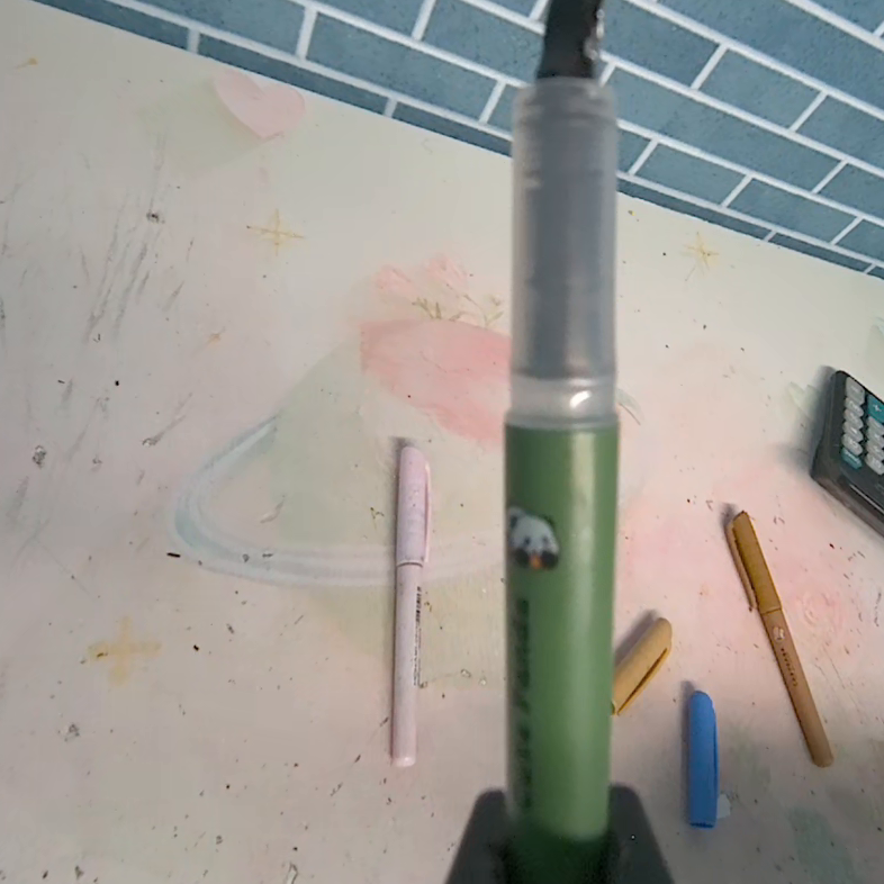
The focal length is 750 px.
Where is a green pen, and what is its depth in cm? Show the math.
Position in the image: (561, 422)
Opposite edges: (506, 464), (616, 466)
Span in the image = √((616 − 506)² + (466 − 464)²) = 110 px
Actual span ≈ 1.1 cm
Depth = focal length × actual span / span in the image = 750 × 1.1 / 110 = 7.5 cm
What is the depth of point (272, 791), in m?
0.30
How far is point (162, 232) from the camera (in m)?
0.39
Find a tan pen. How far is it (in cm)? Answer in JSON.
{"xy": [749, 558], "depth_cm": 45.8}
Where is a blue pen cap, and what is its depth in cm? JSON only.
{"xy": [704, 778], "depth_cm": 37.3}
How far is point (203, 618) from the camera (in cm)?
31.5
